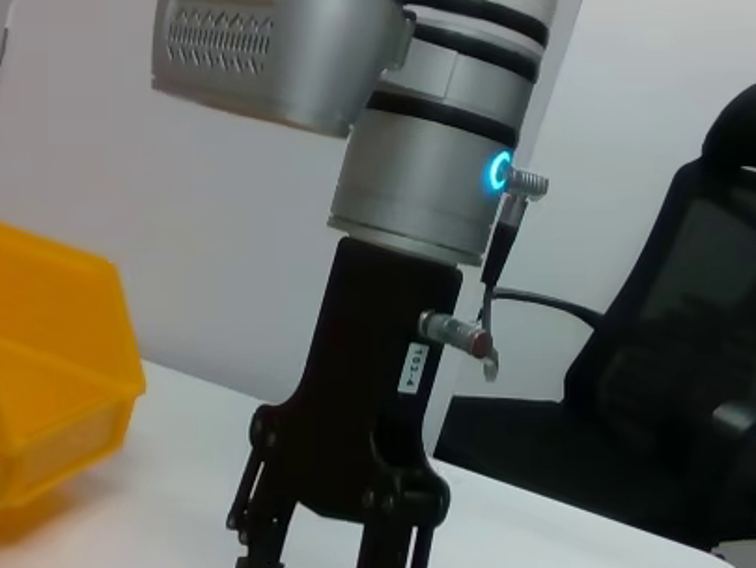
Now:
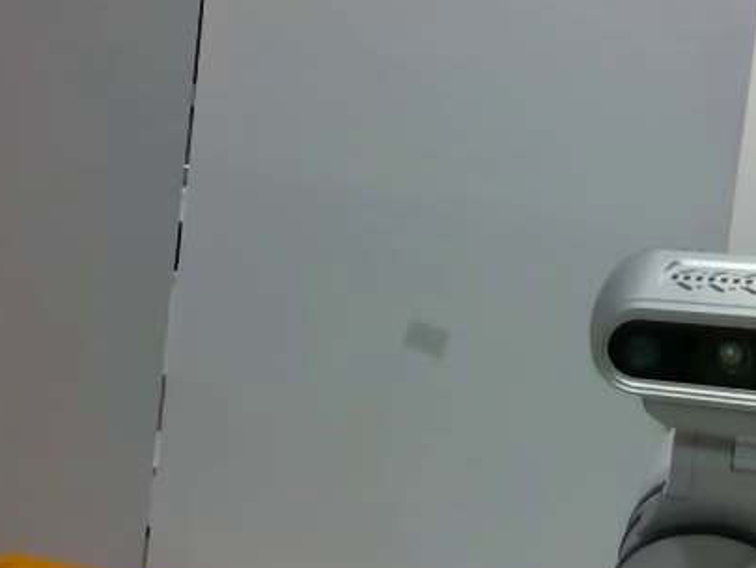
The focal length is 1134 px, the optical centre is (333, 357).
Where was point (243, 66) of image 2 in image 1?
out of view
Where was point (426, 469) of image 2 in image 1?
[261, 168]
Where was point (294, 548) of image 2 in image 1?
[120, 225]
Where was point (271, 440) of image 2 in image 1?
[111, 113]
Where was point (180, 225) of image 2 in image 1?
out of view
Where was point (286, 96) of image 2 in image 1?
out of view
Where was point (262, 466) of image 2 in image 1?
[99, 138]
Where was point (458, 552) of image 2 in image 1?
[278, 252]
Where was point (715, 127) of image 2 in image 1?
out of view
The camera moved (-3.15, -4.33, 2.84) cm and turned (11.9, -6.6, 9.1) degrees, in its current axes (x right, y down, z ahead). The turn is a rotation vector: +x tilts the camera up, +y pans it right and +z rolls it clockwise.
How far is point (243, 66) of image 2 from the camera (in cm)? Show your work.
In image 1: out of view, so can't triangulate
Estimated depth ≈ 84.9 cm
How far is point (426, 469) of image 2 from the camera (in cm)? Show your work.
In image 1: (261, 168)
Lens distortion: small
Without the rotation = (261, 168) rotated by (-11.9, 6.6, -9.1) degrees = (382, 408)
Parallax in y = 408 − 469 = -61 px
Pixels from centre = 408 − 357 = 51 px
Depth = (focal length × move down − pixels from centre × move ahead) ÷ parallax = (1134 × (-4.33) − 51 × 2.84) ÷ (-61) = (-4910.22 − 144.84) ÷ (-61) = -5055.06 ÷ (-61) = 82.9 cm
